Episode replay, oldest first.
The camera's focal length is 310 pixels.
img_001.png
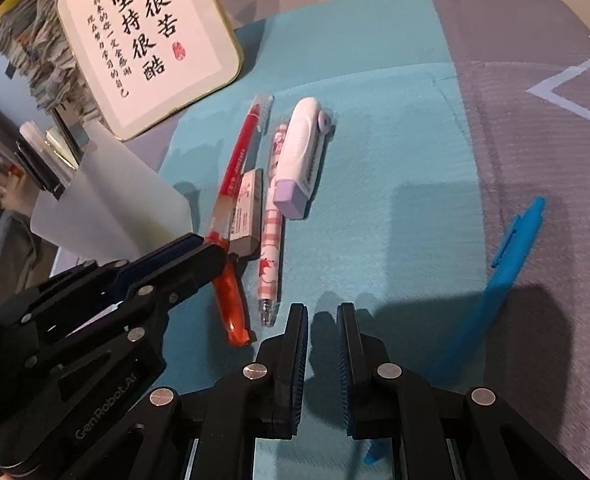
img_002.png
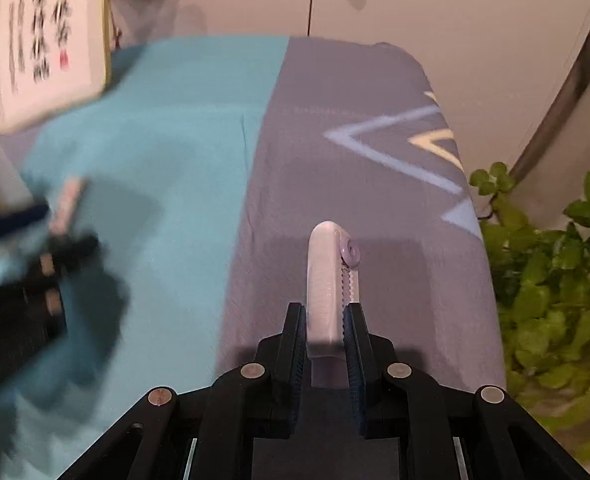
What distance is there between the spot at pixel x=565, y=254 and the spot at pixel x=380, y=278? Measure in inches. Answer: about 10.1 in
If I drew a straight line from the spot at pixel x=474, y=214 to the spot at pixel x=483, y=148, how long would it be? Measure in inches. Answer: about 21.6 in
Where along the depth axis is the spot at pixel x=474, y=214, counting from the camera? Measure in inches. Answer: about 7.3 in
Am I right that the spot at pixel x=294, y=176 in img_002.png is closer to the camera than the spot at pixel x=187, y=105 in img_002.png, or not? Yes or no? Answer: yes
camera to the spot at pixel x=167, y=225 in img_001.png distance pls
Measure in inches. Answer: about 7.1 in
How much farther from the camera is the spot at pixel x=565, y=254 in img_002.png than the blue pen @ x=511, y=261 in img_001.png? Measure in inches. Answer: 5.1 in
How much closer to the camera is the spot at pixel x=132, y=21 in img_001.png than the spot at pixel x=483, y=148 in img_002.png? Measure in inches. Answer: 14.4 in
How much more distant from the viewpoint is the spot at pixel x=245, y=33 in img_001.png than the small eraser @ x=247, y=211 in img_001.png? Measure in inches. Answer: about 6.0 in
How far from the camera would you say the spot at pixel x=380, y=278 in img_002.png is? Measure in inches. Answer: about 6.3 in
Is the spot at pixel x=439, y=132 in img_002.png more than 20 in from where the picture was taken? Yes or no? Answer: no
